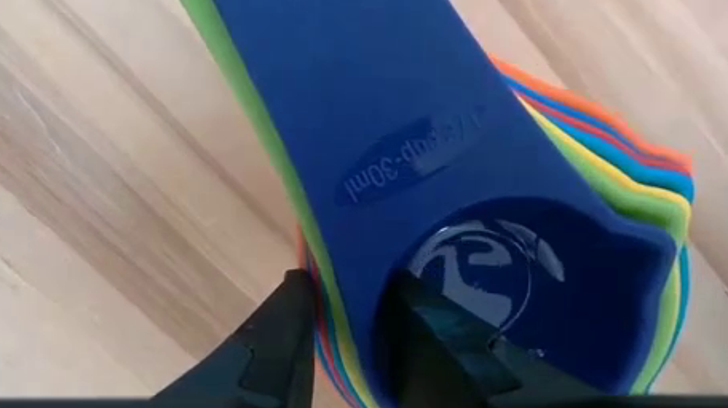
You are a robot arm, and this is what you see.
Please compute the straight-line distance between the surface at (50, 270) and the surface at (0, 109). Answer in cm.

4.7

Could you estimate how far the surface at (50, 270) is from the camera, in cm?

14.1

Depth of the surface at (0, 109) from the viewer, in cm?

12.8

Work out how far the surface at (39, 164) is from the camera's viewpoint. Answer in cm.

13.3

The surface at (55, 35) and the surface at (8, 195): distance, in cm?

4.6

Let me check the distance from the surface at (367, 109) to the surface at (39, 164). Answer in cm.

9.8

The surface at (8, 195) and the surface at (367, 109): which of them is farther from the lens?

surface at (8, 195)

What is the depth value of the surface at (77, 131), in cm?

13.3

